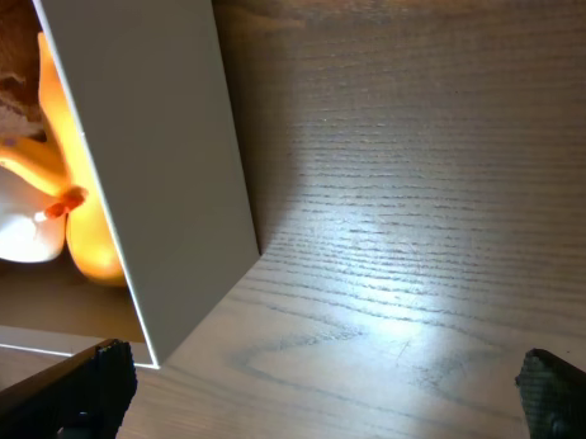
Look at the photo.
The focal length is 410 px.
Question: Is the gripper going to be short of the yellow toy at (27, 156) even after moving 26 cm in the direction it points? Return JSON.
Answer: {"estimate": false}

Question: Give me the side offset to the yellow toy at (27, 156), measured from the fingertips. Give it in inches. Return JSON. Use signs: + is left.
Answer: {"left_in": 5.6}

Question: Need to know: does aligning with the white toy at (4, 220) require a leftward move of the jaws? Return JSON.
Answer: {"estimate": true}

